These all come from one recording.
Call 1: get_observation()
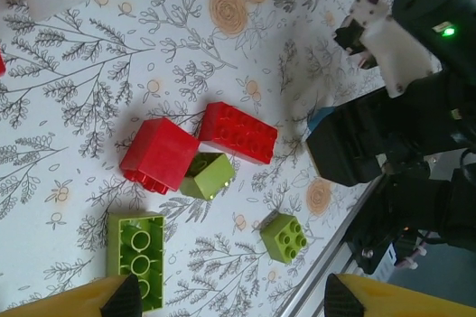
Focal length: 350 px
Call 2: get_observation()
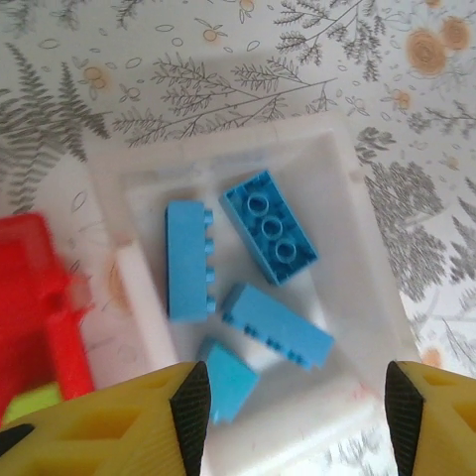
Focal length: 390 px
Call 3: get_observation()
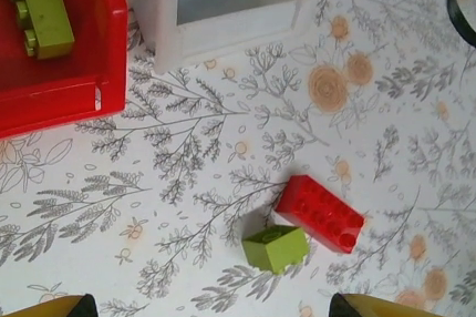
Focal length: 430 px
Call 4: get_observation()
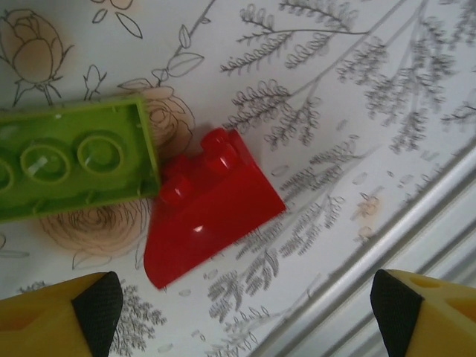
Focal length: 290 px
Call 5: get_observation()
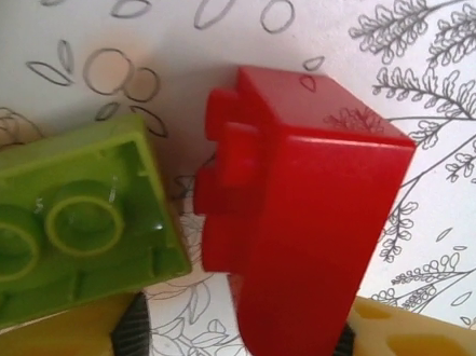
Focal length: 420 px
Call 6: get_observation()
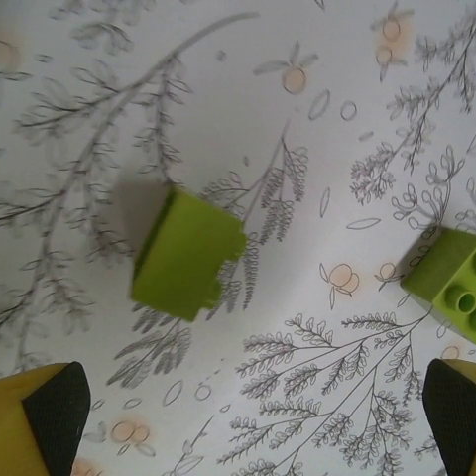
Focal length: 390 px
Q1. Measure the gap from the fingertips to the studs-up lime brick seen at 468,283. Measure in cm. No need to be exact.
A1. 9

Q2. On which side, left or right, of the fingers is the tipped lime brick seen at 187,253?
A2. left

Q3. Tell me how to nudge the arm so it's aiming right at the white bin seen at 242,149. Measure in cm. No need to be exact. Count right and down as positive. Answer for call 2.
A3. [-2, -3]

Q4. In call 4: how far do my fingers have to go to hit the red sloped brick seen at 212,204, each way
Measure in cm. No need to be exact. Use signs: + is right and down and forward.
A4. [-1, -3, +0]

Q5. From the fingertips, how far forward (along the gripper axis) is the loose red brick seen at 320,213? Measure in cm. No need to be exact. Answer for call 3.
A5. 19

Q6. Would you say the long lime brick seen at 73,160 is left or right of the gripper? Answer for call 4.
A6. left

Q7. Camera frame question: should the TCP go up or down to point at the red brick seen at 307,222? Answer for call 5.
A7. up

